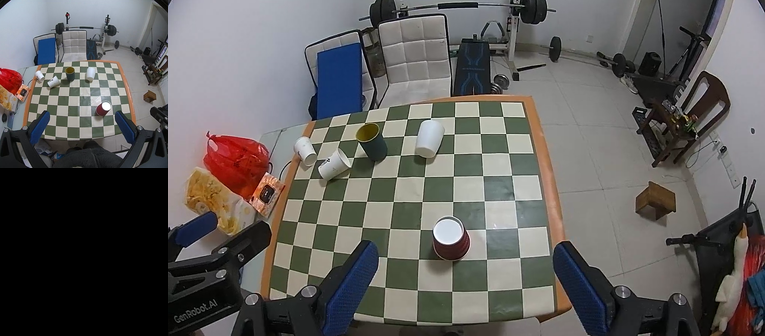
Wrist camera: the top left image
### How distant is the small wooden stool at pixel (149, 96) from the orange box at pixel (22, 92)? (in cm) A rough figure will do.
208 cm.

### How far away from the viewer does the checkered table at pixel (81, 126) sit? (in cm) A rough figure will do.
48 cm.

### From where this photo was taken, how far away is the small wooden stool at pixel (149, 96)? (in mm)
1263 mm.

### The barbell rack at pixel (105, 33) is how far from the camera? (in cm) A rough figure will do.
184 cm.

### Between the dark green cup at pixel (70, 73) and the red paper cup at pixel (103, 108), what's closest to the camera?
The red paper cup.

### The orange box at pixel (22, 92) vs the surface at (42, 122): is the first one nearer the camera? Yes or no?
No.

